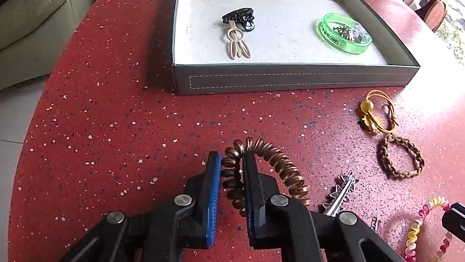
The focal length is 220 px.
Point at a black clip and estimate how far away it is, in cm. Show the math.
Position in the image: (243, 16)
Edges: (222, 19), (253, 19)
Size in pixels = 253 − 222 = 31 px
Physical size ≈ 3.6 cm
Distance = focal length × physical size / size in pixels = 220 × 3.6 / 31 = 25.5 cm
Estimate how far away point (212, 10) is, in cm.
27.6
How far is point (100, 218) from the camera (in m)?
0.121
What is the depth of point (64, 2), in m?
0.574
